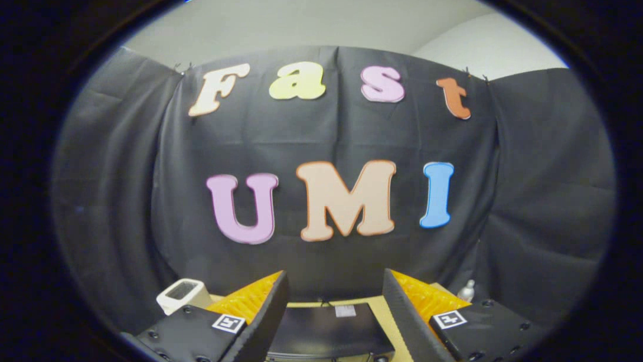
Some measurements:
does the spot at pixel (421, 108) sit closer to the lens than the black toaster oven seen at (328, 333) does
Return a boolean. false
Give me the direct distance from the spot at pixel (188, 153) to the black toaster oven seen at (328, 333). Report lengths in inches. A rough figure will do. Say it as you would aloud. thirty-five inches
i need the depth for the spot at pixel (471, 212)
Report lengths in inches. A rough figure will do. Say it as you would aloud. twenty-eight inches
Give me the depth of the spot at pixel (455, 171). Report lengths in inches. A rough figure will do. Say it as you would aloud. twenty-eight inches
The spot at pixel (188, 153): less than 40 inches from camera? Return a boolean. true
